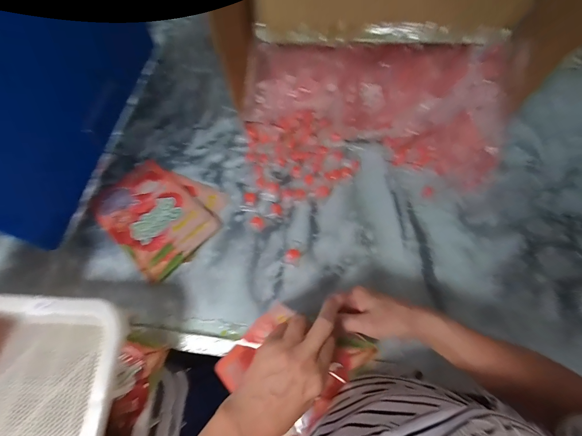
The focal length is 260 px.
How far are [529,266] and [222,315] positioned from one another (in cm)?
53.6

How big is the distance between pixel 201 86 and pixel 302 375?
0.68 metres

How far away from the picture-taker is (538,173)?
0.53 meters

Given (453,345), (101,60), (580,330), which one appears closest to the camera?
(453,345)

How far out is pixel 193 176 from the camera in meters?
0.54

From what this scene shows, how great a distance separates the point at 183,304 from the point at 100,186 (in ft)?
1.08

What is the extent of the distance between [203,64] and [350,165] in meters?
0.50

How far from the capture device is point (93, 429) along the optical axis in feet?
0.96

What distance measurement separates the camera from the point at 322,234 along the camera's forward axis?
484 mm

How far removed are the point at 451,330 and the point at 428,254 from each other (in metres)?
0.19

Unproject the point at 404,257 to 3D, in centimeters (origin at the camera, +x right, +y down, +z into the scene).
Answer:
(20.1, 7.1, 45.6)

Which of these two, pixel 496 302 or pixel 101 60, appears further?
pixel 101 60

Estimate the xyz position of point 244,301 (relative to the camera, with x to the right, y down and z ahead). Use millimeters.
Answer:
(-80, 144, 441)

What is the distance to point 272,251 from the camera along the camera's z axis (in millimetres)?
471

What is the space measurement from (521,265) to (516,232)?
2.62 inches

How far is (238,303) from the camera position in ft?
1.45

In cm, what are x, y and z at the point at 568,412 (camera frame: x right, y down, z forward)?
(27.4, 19.3, 25.3)

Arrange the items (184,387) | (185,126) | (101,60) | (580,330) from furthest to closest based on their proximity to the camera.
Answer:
(101,60) → (185,126) → (184,387) → (580,330)

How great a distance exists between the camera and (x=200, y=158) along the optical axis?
22.06 inches

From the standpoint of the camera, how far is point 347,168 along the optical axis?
528mm

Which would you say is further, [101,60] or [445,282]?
[101,60]

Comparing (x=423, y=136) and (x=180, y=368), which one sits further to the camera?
(x=180, y=368)

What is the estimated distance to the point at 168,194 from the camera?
520 millimetres
